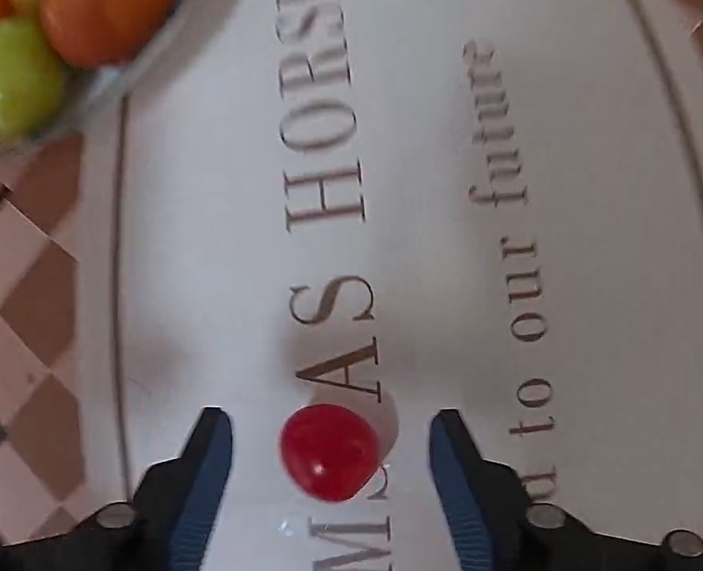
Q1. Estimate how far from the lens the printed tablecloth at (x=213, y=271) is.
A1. Depth: 17.7 cm.

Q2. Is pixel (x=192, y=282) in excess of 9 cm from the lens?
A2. Yes.

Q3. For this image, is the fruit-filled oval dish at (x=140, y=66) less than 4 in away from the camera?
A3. No.

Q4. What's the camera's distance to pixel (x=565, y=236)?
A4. About 15.4 cm from the camera.

